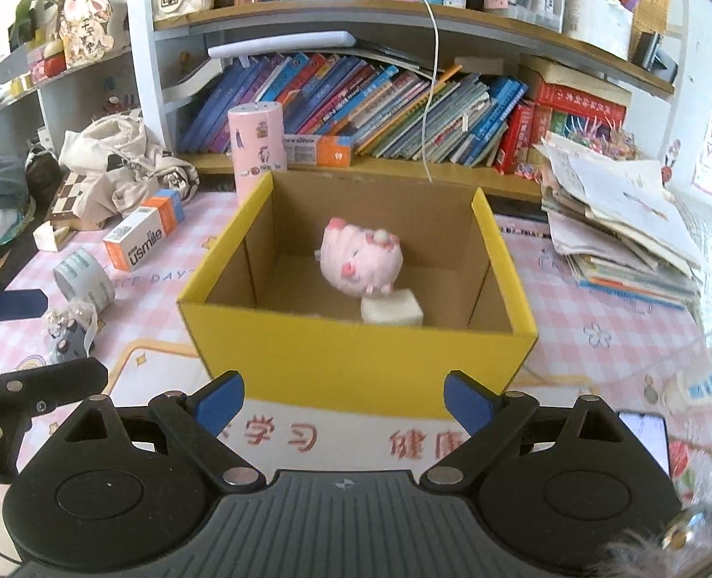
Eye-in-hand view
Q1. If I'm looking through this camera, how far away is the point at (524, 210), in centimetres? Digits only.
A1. 58.2

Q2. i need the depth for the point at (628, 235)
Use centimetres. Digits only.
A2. 33.8

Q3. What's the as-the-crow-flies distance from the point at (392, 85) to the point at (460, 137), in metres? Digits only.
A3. 0.154

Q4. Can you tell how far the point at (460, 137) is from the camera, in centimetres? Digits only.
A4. 57.2

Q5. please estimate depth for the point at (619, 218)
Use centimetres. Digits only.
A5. 34.3

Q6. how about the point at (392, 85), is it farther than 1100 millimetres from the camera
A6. no

